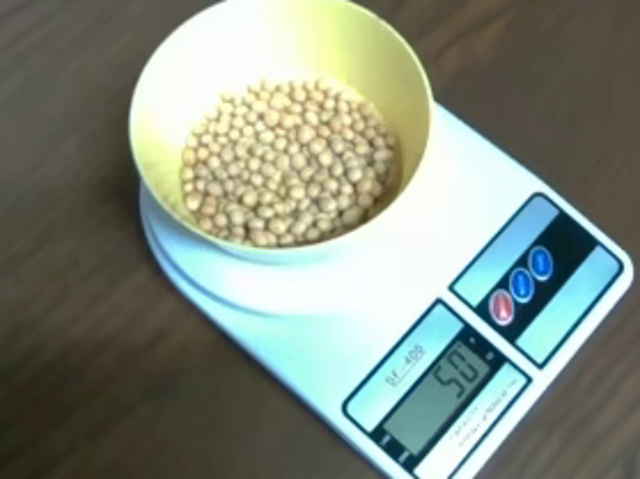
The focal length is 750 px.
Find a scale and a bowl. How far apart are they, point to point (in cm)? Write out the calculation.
Scale: at (423, 331), depth ~ 32.8 cm
Bowl: at (276, 35), depth ~ 32.4 cm
Difference in the image plane ~ 14.4 cm
Depth difference = 32.8 - 32.4 = 0.4 cm
Total distance = sqrt(difference in the image plane**2 + depth difference**2) = sqrt(14.4**2 + 0.4**2) = 14.4 cm
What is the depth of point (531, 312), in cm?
33.5
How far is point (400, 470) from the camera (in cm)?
31.1
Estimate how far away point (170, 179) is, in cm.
30.4
